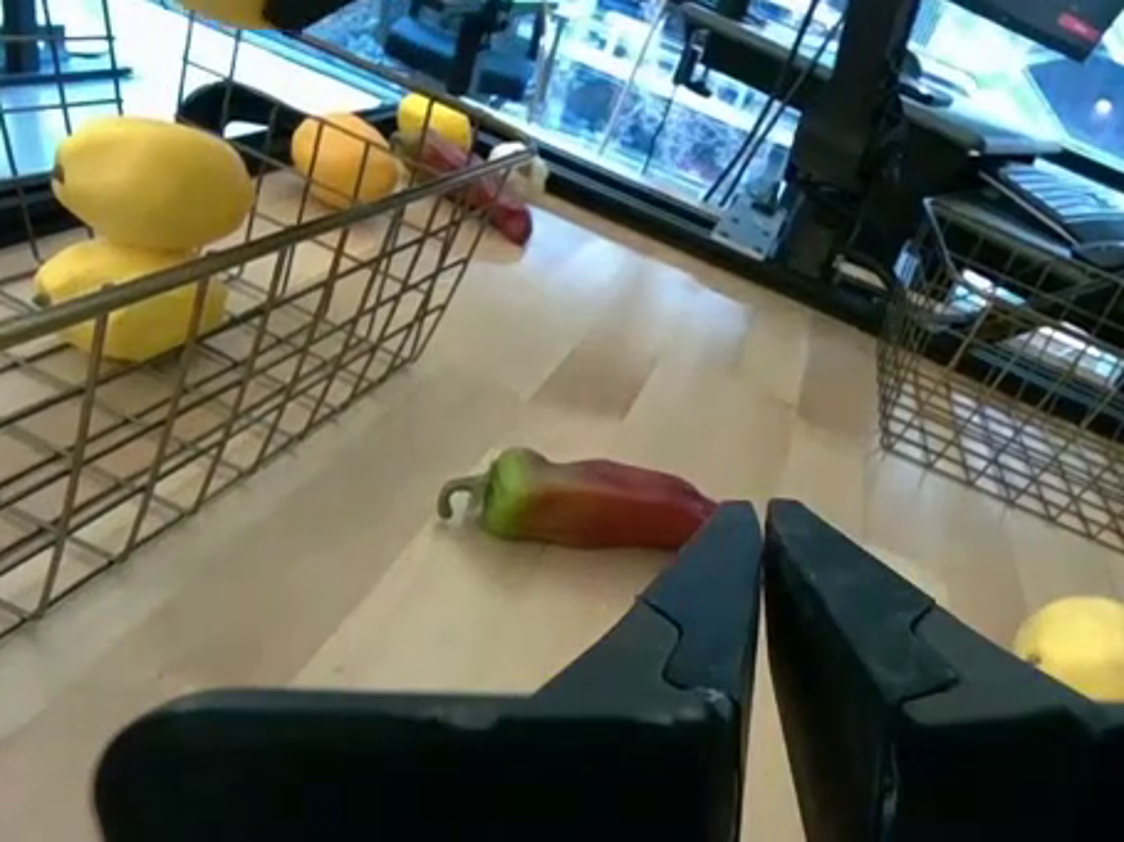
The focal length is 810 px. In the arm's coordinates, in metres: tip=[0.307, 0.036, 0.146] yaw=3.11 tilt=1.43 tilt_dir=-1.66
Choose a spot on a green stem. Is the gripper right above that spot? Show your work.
Green stem: at (454, 491)
Going straight down, the gripper lands: below the image
Offset right in the image ≈ -0.049 m
Offset up in the image ≈ 0.182 m
Image right, in the arm's axes = (cos(yaw), sin(yaw)) = (cos(3.11), sin(3.11)) = (-1.000, 0.032)
Image up, in the arm's axes = (-sin(yaw), cos(yaw)) = (-0.032, -1.000)
Move = offset right × image right + offset up × image up = -0.049 × (-1.000, 0.032) + 0.182 × (-0.032, -1.000) = (0.043, -0.184) m
Goal = tip + move = (0.307, 0.036) + (0.043, -0.184) = (0.350, -0.148) m
Length of the move = √(0.043² + (-0.184)²) = 0.189 m
Lined up (within 0.02 m)? 0.189 ≥ 0.02, so no
